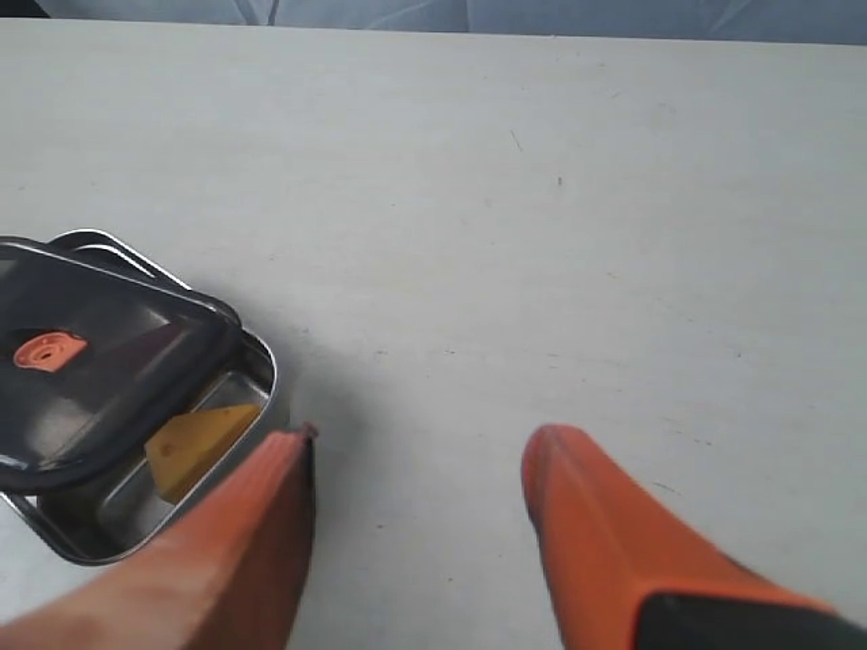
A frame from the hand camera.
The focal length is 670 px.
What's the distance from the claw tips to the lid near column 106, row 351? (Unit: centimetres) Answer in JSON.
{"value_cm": 31.6}

